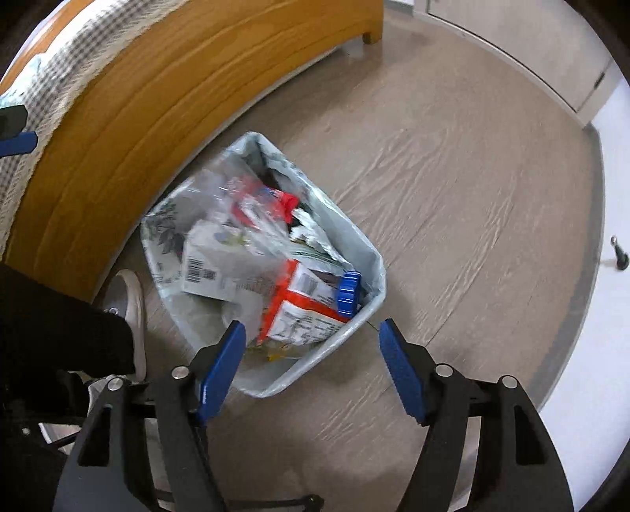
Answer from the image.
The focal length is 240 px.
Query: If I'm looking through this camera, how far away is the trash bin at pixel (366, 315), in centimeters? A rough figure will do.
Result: approximately 21 centimeters
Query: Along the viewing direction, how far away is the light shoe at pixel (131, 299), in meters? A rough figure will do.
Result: approximately 0.43 meters
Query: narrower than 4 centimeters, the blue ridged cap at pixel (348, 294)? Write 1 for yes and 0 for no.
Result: 1
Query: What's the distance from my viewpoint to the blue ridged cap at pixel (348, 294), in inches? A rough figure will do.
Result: approximately 10 inches
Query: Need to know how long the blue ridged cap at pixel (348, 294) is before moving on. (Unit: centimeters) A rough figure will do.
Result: approximately 5 centimeters
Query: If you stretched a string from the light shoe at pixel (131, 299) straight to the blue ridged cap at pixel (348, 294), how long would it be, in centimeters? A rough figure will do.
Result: approximately 48 centimeters
